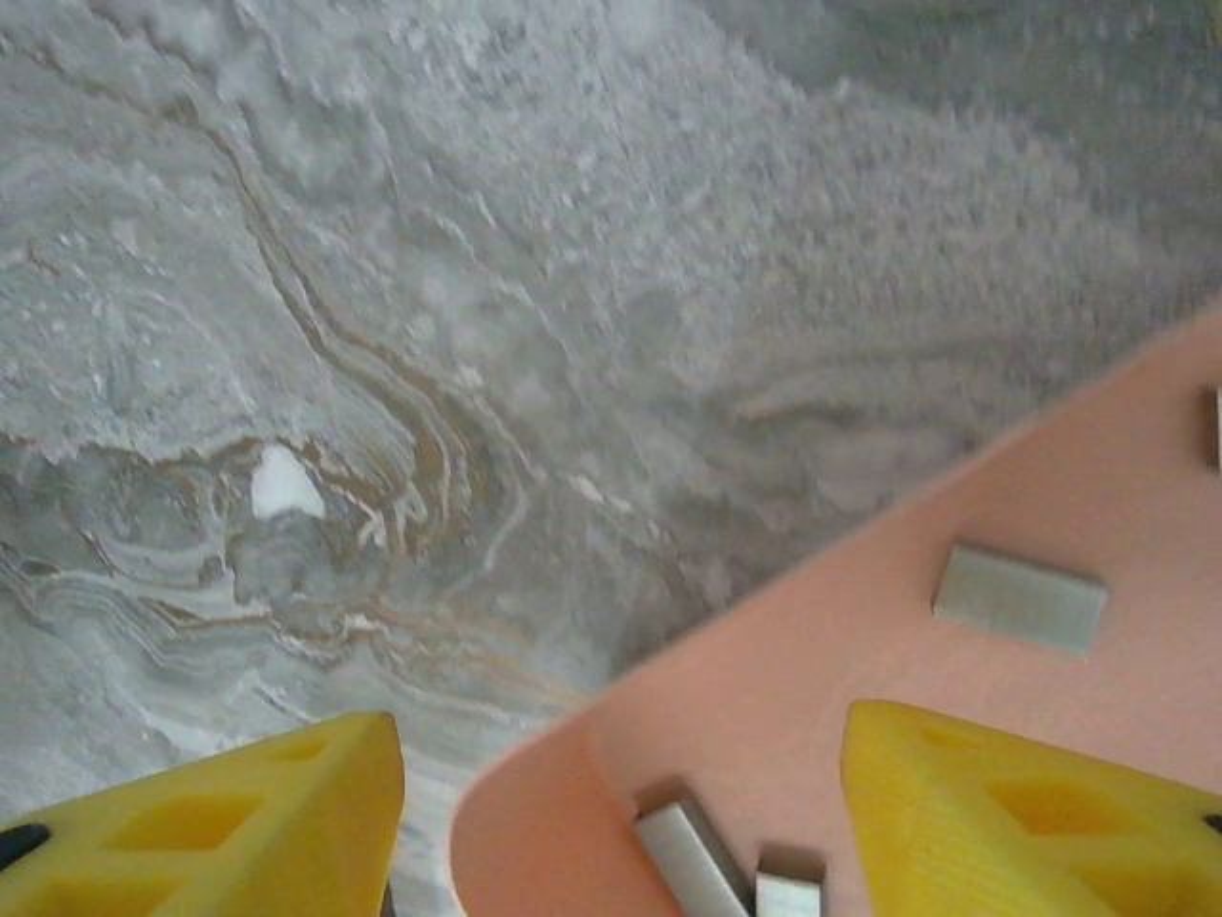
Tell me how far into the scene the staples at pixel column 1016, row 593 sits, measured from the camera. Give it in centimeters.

I'd say 11.9 centimeters.

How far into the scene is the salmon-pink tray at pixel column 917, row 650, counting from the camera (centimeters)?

Roughly 12.9 centimeters from the viewpoint.

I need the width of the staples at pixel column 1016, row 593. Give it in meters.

roughly 0.013 meters

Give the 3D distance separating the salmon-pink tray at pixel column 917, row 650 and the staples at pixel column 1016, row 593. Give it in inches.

My estimate is 0.8 inches.

